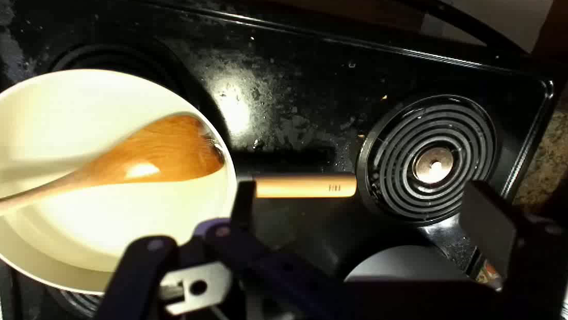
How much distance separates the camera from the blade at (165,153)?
About 45.6 cm
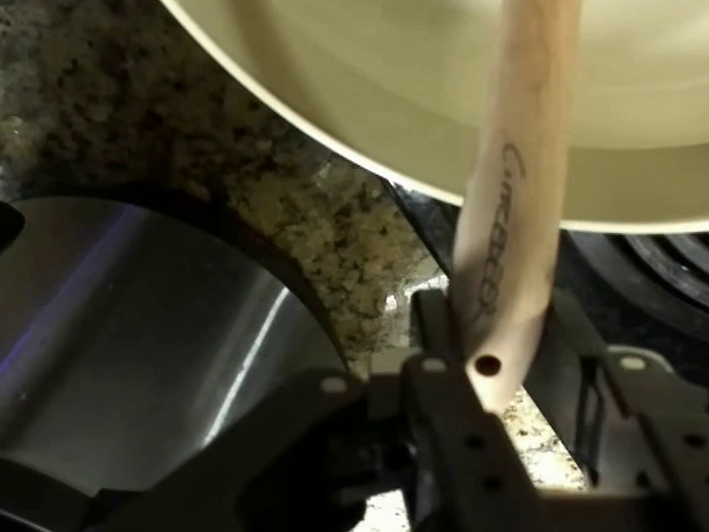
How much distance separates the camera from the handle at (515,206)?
About 14.8 cm
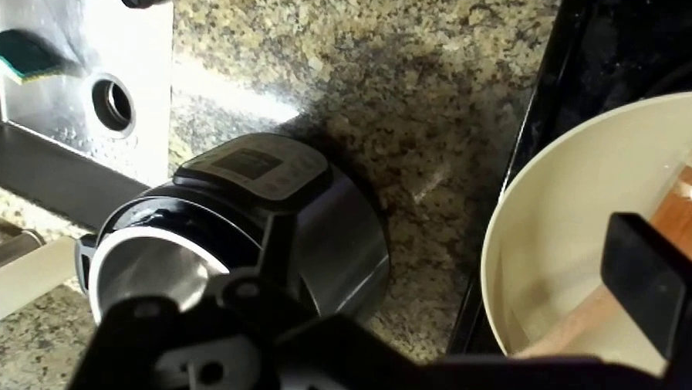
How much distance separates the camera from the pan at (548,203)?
About 43.2 cm
